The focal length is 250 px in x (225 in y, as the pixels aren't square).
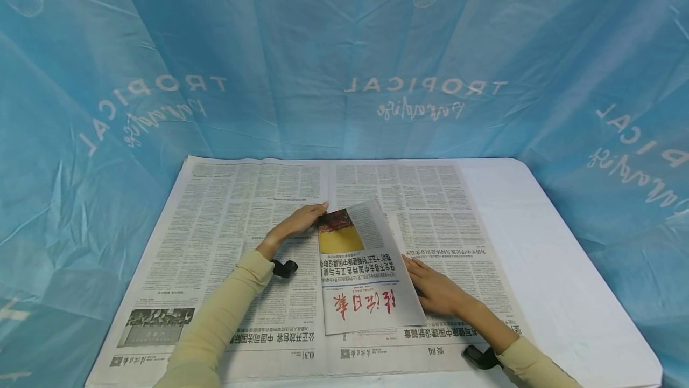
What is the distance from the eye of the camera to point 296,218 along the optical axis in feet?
1.677

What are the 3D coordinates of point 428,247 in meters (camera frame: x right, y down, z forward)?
(0.195, 0.139, 0.584)

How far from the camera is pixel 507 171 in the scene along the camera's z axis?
75.5cm

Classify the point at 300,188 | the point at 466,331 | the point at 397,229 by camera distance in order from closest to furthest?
the point at 466,331 → the point at 397,229 → the point at 300,188

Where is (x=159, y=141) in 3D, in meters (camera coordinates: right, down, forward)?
(-0.432, -0.136, 0.599)

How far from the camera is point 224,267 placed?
0.535 meters

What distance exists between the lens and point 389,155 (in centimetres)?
77.0

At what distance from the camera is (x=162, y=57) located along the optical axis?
1.601 ft

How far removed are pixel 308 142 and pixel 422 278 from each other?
1.520 feet

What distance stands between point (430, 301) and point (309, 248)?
27.1cm

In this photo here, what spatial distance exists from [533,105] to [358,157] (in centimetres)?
46.5

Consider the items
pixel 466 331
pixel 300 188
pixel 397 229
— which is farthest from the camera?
pixel 300 188

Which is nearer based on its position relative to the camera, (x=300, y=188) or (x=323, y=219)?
(x=323, y=219)

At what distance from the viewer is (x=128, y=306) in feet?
1.573

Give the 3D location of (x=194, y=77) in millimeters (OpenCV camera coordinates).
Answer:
(-306, -263, 523)

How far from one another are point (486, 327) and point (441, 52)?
577mm

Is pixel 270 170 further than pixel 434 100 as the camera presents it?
Yes

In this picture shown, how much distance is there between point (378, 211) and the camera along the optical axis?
49.2 cm

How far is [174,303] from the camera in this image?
0.491 m

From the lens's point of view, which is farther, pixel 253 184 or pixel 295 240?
pixel 253 184

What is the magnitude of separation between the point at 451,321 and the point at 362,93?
0.565 meters

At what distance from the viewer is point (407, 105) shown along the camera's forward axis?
24.84 inches

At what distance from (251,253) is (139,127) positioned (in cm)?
39.5
